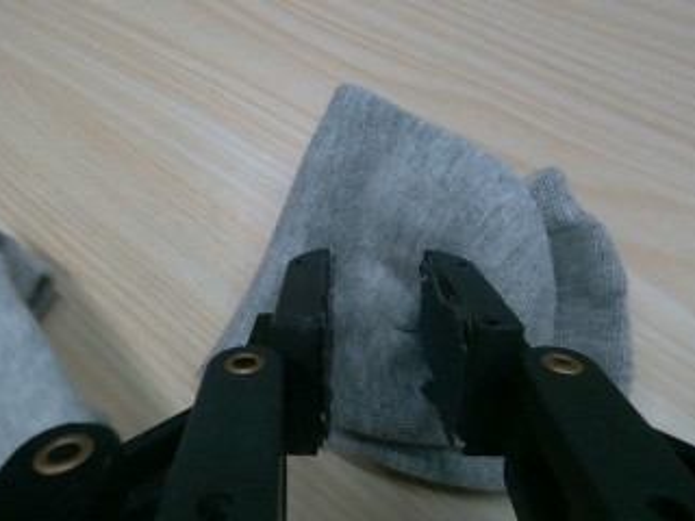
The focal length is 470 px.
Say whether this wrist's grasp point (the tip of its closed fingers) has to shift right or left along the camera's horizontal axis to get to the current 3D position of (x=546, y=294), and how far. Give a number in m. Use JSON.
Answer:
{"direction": "right", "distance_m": 0.036}

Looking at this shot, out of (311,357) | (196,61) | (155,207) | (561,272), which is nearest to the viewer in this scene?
(311,357)

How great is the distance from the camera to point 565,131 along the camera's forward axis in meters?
0.149

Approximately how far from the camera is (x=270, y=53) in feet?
0.540

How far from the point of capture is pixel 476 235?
108 mm

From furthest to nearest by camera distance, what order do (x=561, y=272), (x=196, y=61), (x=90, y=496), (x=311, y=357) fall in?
1. (x=196, y=61)
2. (x=561, y=272)
3. (x=311, y=357)
4. (x=90, y=496)

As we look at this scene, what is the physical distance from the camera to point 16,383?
0.095 metres

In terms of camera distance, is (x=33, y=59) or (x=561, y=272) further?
(x=33, y=59)

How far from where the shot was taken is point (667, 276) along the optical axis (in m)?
0.124

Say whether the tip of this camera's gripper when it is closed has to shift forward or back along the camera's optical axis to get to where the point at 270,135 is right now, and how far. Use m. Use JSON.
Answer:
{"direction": "forward", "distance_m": 0.034}

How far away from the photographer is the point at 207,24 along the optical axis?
172mm

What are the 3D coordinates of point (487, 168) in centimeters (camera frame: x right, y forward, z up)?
(3.5, 12.0, 2.3)

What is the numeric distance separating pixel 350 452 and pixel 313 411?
0.026 meters

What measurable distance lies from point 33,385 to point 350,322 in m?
0.065

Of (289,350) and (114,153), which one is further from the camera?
(114,153)

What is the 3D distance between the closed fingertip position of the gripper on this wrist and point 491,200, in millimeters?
35

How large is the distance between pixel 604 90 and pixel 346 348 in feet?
0.426

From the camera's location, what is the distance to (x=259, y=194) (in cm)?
13.5

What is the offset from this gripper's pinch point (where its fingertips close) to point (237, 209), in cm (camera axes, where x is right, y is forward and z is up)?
(-3.7, 2.0, 2.1)

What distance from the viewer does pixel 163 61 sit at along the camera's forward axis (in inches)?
6.38

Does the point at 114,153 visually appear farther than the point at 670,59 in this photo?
No

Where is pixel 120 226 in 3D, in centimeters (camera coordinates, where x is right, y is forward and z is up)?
(-6.3, 12.9, 0.9)

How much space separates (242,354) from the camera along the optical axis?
69 millimetres

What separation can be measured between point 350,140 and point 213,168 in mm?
45

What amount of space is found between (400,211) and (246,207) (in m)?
0.047

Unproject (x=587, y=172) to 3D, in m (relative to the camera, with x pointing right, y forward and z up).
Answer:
(0.071, 0.141, 0.026)

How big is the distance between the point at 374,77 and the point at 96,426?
0.137m
